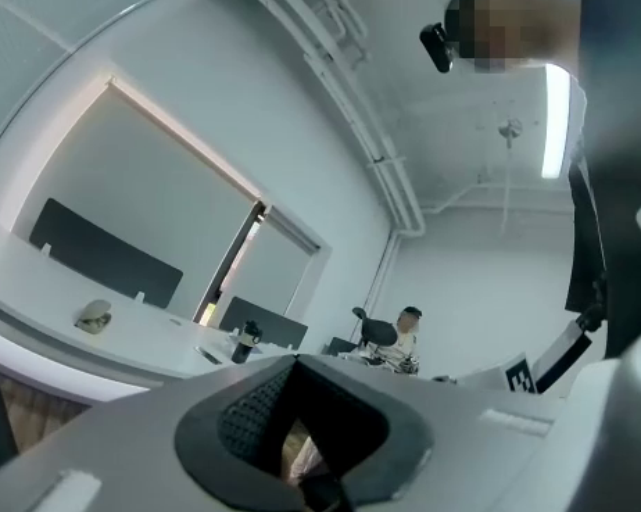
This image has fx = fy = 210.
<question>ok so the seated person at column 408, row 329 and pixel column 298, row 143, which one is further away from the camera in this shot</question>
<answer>seated person at column 408, row 329</answer>
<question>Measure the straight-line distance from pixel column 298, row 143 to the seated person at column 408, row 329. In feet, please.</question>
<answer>7.8</answer>
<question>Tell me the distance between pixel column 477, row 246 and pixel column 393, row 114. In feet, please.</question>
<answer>6.8</answer>
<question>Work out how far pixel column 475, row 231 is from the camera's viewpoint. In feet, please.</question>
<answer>8.9</answer>
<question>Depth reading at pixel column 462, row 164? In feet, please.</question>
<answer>8.1</answer>
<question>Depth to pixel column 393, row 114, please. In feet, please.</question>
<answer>7.3</answer>
